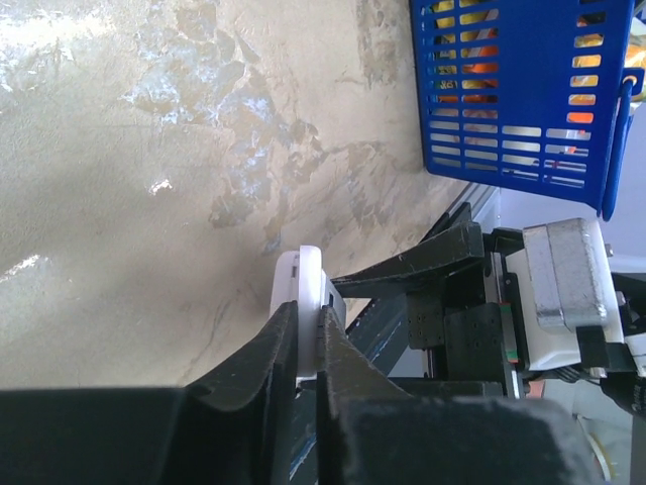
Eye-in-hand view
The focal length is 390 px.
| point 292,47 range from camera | 29.1 cm |
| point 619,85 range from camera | 32.4 cm |
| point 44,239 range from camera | 18.2 cm |
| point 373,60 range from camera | 38.0 cm |
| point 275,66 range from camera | 28.0 cm |
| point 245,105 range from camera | 26.5 cm |
